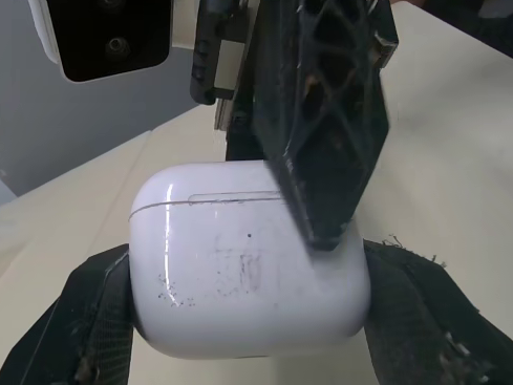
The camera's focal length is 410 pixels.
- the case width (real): 4.8 cm
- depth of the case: 8.1 cm
